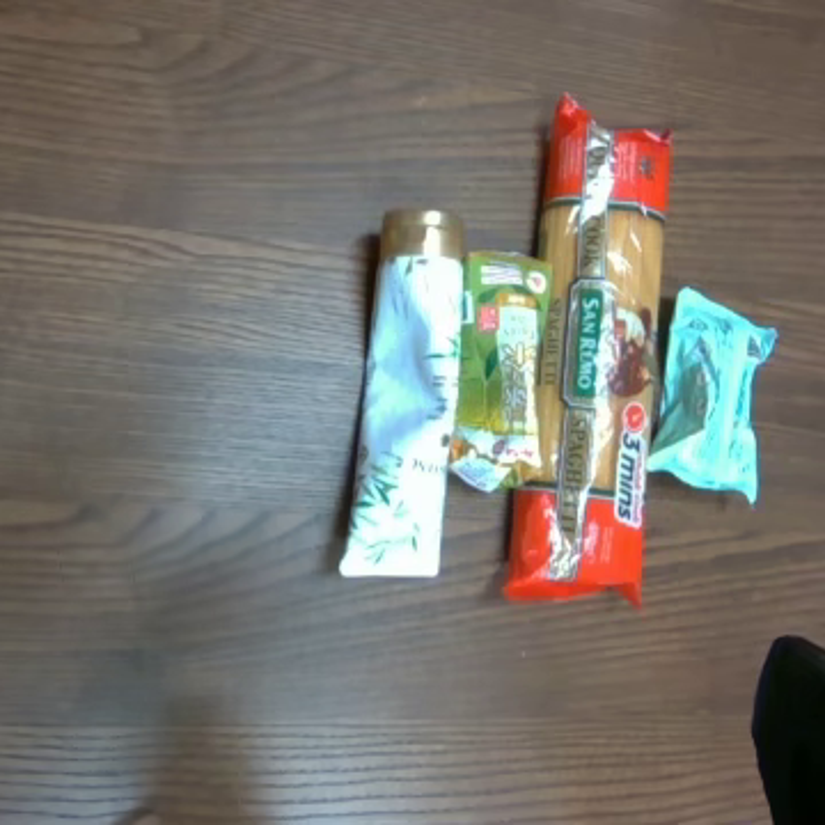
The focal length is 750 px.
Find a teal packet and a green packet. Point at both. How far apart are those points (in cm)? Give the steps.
Teal packet: at (702, 450), depth ≈ 46.7 cm
Green packet: at (509, 278), depth ≈ 43.6 cm
Gap in the image plane ≈ 16.4 cm
Depth gap = 46.7 - 43.6 = 3.1 cm
Straight-line distance = √(gap in the image plane² + depth gap²) = √(16.4² + 3.1²) = 16.7 cm
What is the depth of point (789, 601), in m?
0.510
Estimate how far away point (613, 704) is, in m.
0.477
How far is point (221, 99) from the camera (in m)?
0.453
